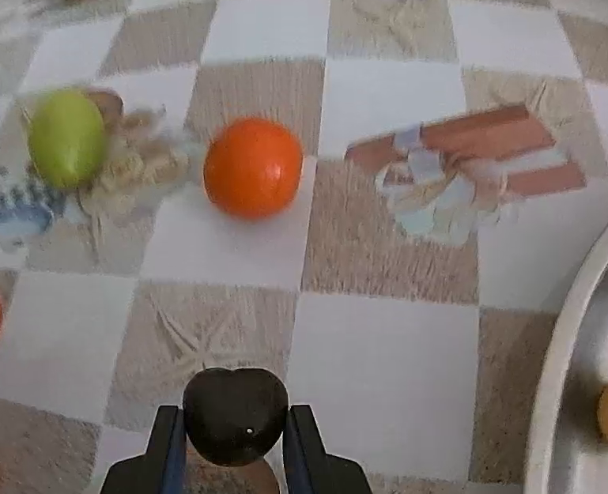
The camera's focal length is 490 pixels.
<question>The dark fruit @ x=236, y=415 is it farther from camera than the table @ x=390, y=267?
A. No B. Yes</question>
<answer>A</answer>
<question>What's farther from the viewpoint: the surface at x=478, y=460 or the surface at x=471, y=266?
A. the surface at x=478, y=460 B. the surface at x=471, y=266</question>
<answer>B</answer>
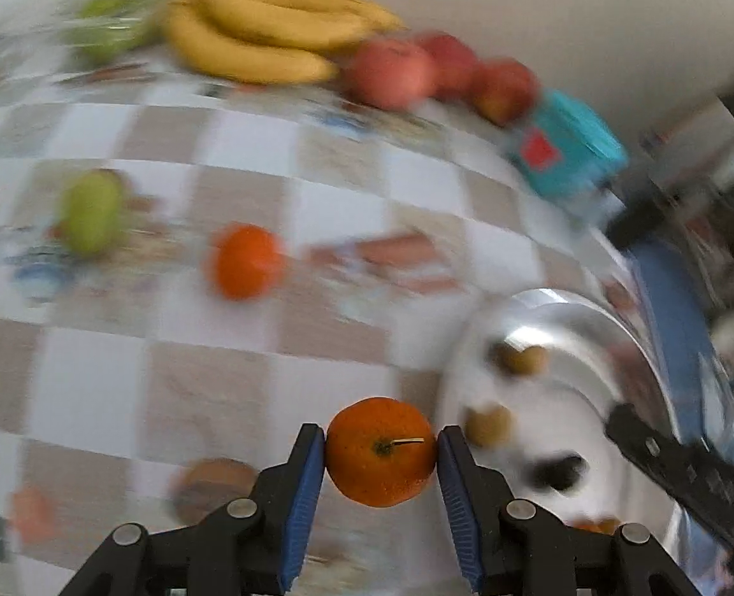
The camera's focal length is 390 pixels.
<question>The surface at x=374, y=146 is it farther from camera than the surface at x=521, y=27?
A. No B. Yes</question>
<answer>A</answer>
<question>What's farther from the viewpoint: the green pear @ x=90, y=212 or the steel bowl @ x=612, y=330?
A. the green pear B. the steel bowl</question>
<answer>B</answer>
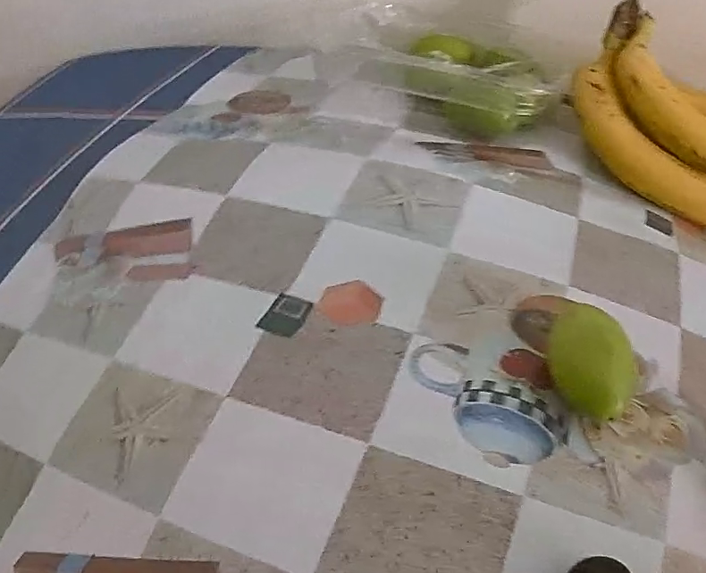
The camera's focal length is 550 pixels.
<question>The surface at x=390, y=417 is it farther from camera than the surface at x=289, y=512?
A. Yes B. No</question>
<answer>A</answer>
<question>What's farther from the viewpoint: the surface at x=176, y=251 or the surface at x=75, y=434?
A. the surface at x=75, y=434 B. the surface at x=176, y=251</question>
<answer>B</answer>
